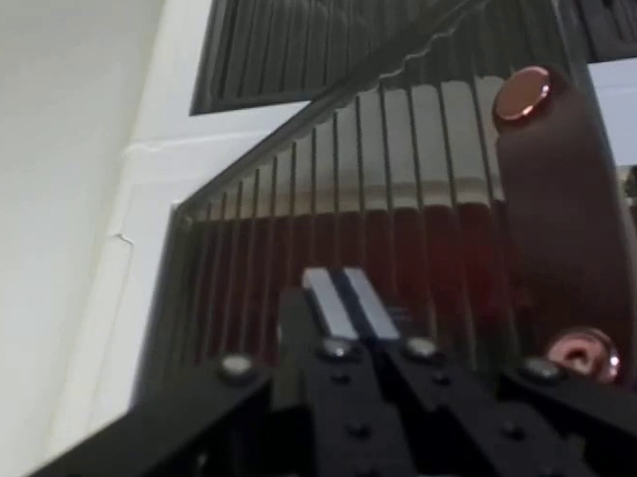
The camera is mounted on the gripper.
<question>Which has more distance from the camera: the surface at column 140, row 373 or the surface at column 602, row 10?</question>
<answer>the surface at column 602, row 10</answer>
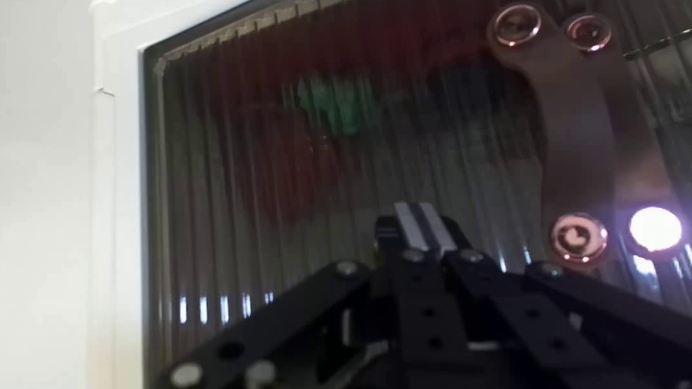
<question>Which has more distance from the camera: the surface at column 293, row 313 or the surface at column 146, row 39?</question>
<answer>the surface at column 146, row 39</answer>
